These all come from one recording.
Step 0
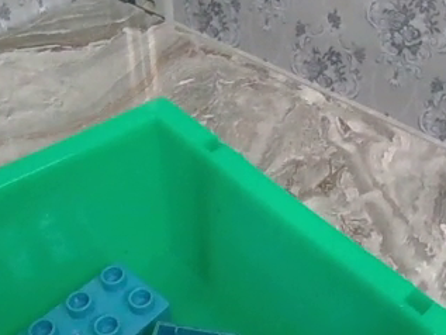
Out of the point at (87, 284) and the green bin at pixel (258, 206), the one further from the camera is the point at (87, 284).
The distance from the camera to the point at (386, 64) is 39.7 centimeters.
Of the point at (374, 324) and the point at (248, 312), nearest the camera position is the point at (374, 324).
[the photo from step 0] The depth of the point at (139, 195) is 21.9 centimeters.
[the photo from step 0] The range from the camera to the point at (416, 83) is 38.8 centimeters.
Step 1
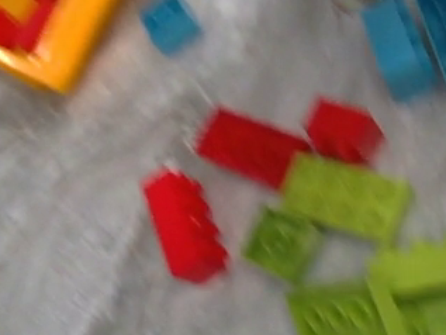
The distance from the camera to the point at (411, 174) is 27.7 centimeters.
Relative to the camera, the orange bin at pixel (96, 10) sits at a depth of 41.8 centimeters.
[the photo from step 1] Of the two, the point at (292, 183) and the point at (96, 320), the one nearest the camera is the point at (292, 183).
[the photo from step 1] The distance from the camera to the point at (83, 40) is 41.6 centimeters.
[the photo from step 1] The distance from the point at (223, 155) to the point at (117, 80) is 14.3 centimeters.
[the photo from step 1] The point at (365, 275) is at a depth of 27.1 centimeters.
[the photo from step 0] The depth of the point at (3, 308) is 20.4 centimeters.
